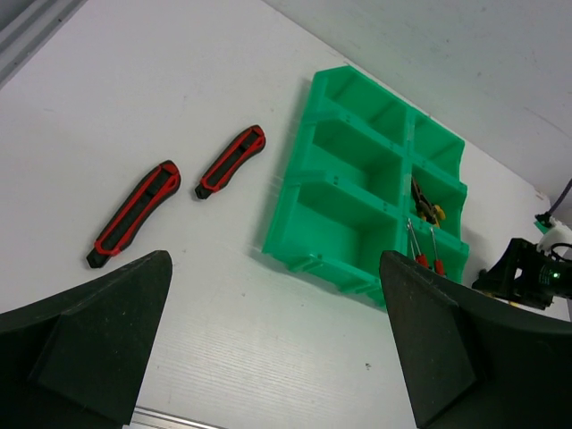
Compared to pixel (32, 203), how much farther from the lens is pixel (106, 20)?
around 123 millimeters
is pixel (159, 222) nearer to camera compared to pixel (239, 137)
(yes/no)
yes
From the camera, how far is pixel (287, 169)?
around 509 millimeters
How far away from the viewer does pixel (312, 211) sit?
around 535 millimeters
Please report the distance between the lens and pixel (376, 203).
around 498 millimeters
